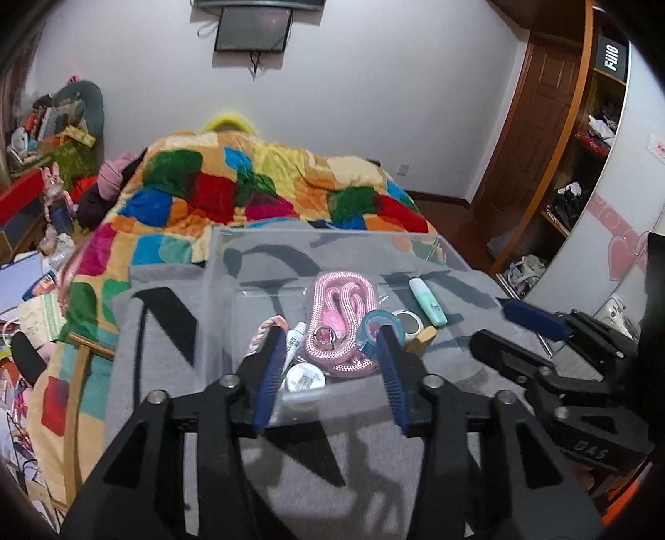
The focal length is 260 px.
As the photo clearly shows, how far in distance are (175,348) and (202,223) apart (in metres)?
0.434

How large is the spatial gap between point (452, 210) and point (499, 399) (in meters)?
2.420

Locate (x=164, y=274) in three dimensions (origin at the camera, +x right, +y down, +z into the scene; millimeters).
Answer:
(-292, 10, 374)

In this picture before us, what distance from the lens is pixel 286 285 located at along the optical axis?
0.278 m

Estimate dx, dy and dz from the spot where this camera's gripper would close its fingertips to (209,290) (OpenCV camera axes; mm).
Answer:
(-82, -20, 27)

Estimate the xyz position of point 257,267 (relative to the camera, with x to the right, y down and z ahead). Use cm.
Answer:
(-7.6, -0.1, 25.1)

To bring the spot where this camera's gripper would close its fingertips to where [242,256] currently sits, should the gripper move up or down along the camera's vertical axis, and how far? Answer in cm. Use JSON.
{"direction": "up", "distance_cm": 4.7}

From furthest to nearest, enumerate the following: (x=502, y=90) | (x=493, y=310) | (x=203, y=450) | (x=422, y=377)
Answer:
(x=502, y=90) > (x=493, y=310) > (x=422, y=377) > (x=203, y=450)

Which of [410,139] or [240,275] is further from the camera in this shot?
[410,139]

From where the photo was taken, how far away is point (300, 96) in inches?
50.90

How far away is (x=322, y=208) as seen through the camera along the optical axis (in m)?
0.735

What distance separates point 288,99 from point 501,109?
185.8cm

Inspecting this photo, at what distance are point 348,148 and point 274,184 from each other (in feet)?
3.710

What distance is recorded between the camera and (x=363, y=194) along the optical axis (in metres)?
0.720

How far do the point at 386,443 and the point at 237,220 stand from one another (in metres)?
0.590

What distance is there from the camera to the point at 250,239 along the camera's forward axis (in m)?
0.226

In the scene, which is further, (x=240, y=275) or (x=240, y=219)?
(x=240, y=219)

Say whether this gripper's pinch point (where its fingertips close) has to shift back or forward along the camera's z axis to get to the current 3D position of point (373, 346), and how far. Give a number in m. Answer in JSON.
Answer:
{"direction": "forward", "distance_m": 0.057}

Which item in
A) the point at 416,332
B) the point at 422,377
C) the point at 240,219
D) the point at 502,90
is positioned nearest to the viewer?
the point at 422,377

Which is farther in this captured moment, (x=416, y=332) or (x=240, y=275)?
(x=240, y=275)

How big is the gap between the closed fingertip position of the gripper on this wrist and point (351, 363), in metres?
0.077

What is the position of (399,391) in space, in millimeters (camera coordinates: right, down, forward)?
(23, 42, 78)

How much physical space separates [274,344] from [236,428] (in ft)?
0.140

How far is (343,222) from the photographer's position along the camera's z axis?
697 mm

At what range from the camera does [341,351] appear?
0.642 feet

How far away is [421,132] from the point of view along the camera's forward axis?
1670 mm

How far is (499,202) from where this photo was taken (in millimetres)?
1850
